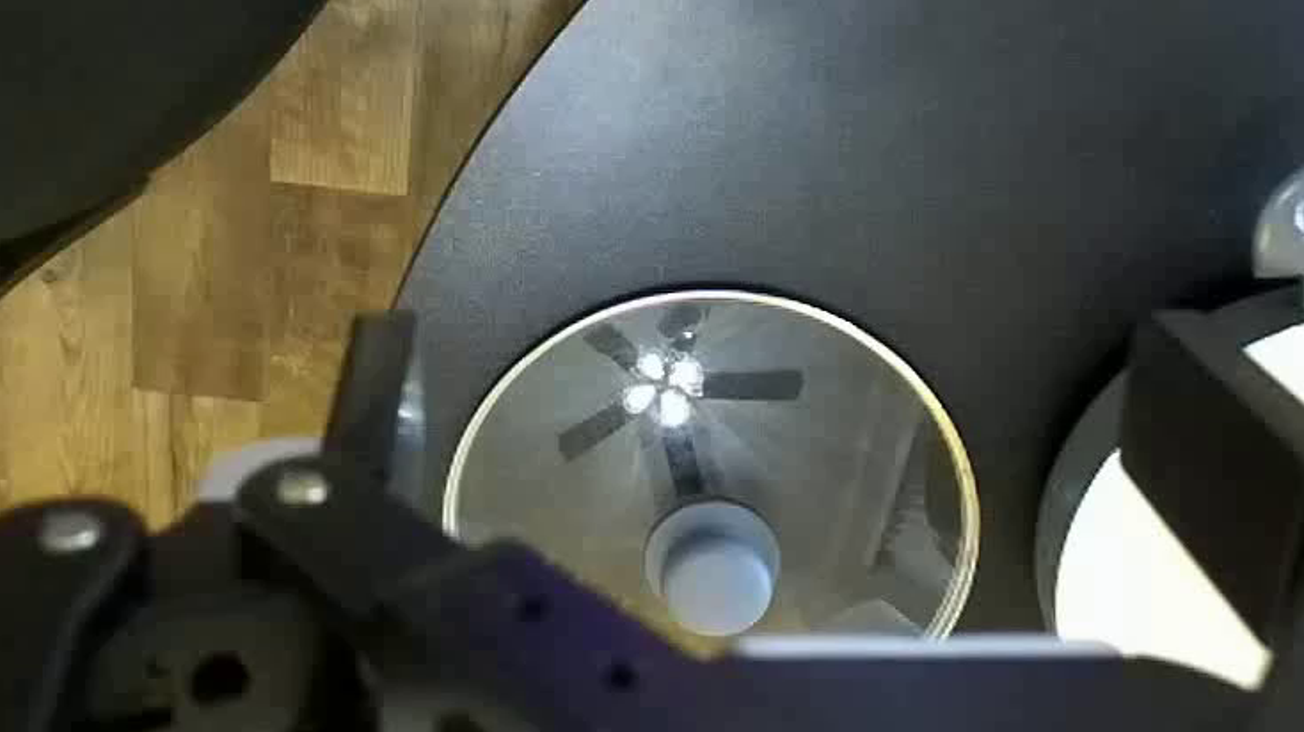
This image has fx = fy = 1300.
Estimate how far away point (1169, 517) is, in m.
0.151
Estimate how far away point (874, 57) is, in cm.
58.8
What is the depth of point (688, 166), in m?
0.610
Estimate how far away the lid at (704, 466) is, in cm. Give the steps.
Real span ≈ 25.6 cm
Edge pixels: (452, 466), (969, 466)
Apparent span = 969 - 452 = 517 px
Distance = focal length × real span / apparent span = 1300 × 25.6 / 517 = 64.4 cm
